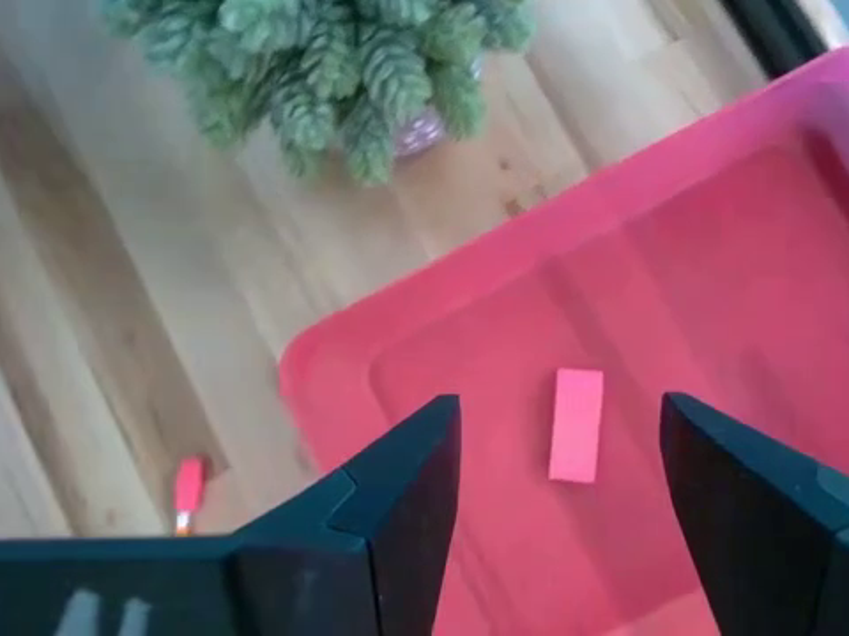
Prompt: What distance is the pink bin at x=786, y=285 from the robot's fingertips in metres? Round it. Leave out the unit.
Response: 0.20

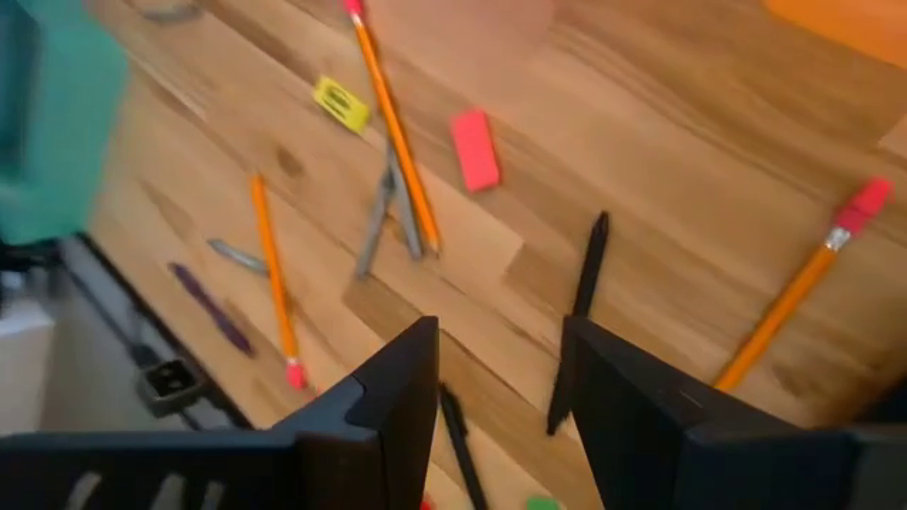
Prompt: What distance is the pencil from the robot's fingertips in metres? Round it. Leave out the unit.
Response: 0.19

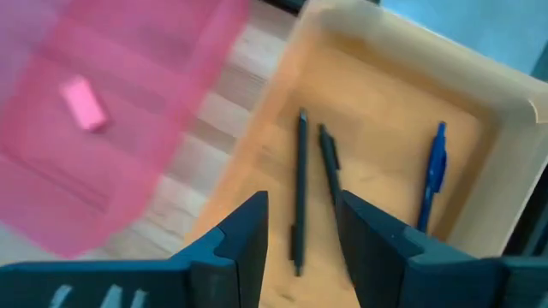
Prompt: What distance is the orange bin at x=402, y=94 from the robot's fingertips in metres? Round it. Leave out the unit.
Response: 0.19

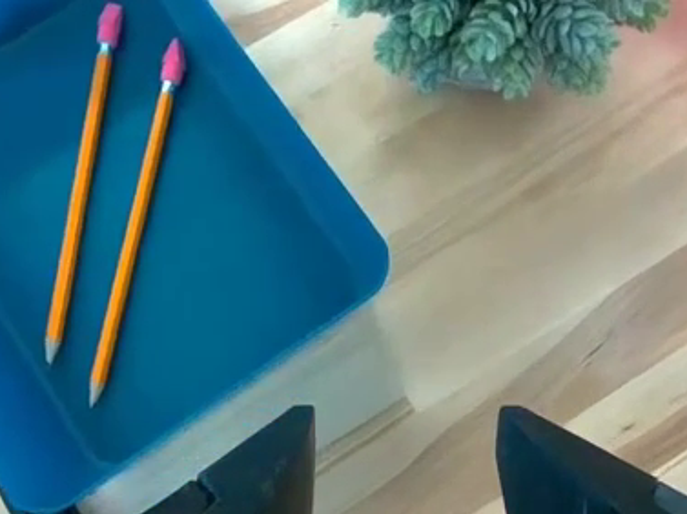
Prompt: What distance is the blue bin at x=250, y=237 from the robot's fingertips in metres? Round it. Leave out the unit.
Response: 0.23

